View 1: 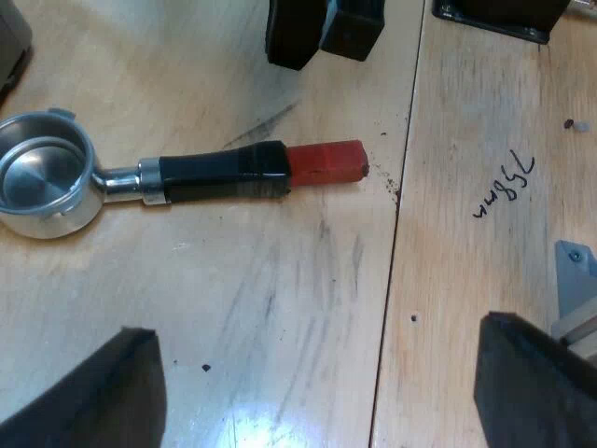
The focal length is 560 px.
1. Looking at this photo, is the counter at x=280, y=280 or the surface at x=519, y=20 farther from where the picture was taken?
the surface at x=519, y=20
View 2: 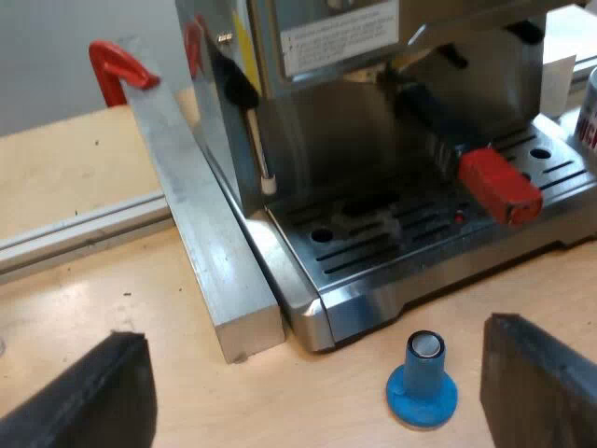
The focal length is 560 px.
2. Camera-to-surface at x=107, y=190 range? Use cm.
around 63.6 centimetres
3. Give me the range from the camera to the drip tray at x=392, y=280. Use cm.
around 43.6 centimetres
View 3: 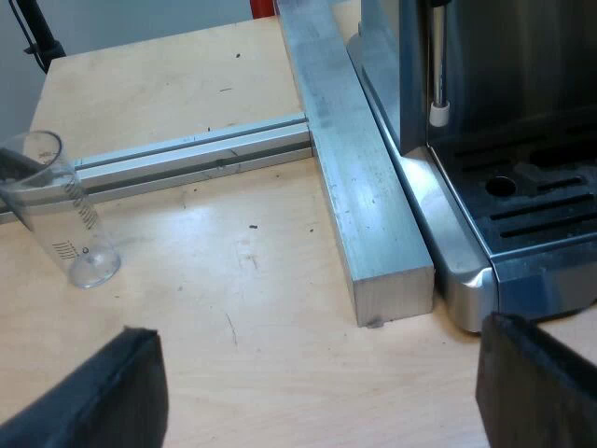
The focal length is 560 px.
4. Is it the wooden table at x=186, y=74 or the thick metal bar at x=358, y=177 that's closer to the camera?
the thick metal bar
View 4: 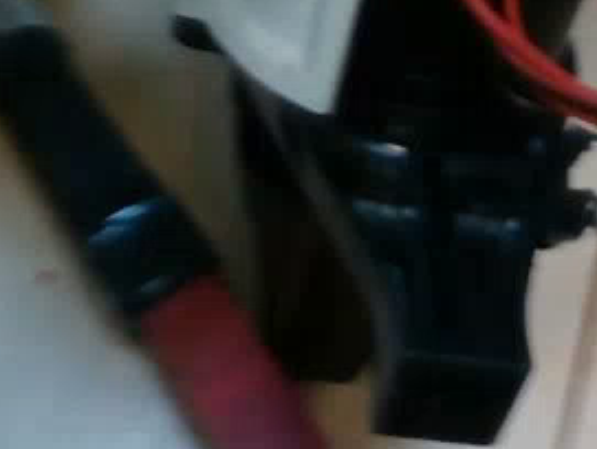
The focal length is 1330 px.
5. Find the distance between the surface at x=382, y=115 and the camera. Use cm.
around 21.1 centimetres
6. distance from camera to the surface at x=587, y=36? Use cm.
around 34.2 centimetres
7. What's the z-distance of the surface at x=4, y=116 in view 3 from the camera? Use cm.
around 97.7 centimetres
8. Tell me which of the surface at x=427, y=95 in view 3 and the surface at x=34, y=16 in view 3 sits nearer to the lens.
the surface at x=427, y=95 in view 3
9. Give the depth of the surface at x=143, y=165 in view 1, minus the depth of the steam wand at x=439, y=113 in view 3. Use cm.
-6.8 centimetres
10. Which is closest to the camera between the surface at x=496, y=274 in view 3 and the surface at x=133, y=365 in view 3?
the surface at x=133, y=365 in view 3
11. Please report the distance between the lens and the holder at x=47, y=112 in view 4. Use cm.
around 30.1 centimetres
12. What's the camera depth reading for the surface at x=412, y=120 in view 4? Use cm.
around 21.1 centimetres
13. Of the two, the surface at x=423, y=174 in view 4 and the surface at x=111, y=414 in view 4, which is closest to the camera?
the surface at x=423, y=174 in view 4
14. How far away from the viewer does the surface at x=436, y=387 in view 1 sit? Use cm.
around 29.8 centimetres
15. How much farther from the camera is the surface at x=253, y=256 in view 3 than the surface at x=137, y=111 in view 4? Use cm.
11.3 centimetres
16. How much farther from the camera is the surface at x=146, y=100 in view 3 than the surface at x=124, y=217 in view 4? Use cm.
31.6 centimetres
